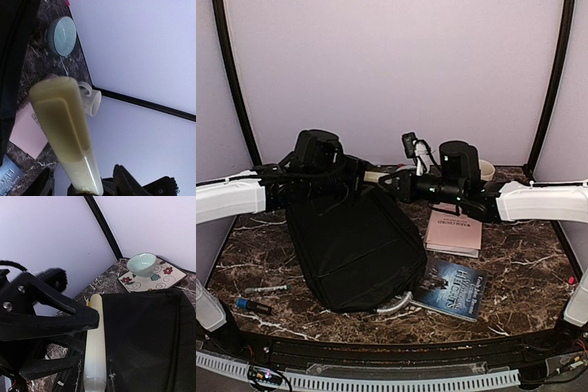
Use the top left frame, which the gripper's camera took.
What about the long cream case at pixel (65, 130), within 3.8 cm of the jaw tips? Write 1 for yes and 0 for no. 0
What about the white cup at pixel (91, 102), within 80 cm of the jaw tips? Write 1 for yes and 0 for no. 1
